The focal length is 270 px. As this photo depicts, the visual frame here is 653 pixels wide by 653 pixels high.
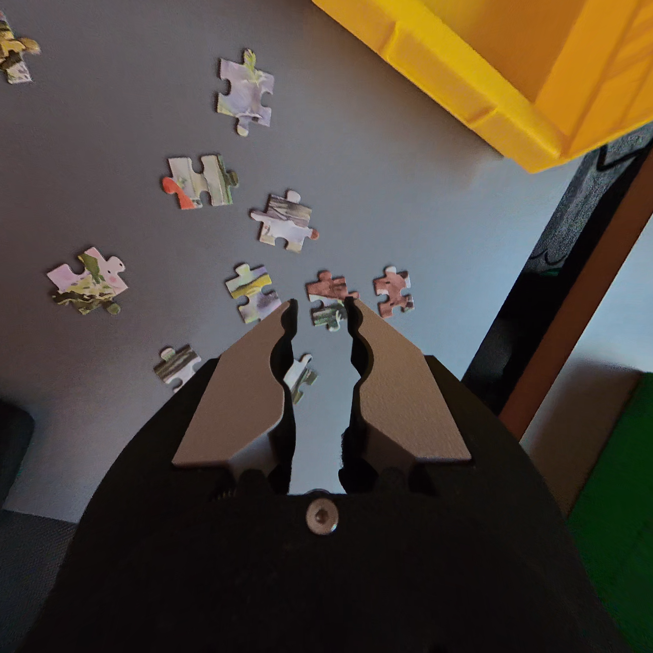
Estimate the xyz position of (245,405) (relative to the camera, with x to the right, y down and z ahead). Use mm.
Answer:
(-23, 22, 77)

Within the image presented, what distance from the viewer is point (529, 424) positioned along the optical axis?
264 millimetres

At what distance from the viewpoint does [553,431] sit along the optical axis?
0.898ft

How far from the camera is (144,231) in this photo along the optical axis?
0.18 m

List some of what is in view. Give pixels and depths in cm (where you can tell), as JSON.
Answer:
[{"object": "bin", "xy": [495, 70]}, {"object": "bench", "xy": [388, 198], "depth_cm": 21.5}]

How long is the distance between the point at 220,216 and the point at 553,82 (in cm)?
27.7

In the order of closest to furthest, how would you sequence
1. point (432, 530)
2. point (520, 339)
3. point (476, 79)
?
point (432, 530)
point (476, 79)
point (520, 339)

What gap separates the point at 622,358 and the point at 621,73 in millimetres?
246

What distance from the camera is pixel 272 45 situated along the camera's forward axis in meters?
0.18

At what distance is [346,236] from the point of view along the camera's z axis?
21.4cm

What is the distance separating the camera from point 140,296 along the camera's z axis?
0.623ft

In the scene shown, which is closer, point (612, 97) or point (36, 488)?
point (612, 97)

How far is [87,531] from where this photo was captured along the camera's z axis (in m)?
0.05

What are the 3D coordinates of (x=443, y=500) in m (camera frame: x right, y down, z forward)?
(0.024, 0.035, 0.056)

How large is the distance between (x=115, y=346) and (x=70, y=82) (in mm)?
161

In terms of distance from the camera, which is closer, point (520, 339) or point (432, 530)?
point (432, 530)

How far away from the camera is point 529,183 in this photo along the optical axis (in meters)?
0.24

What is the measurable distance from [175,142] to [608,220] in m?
0.42
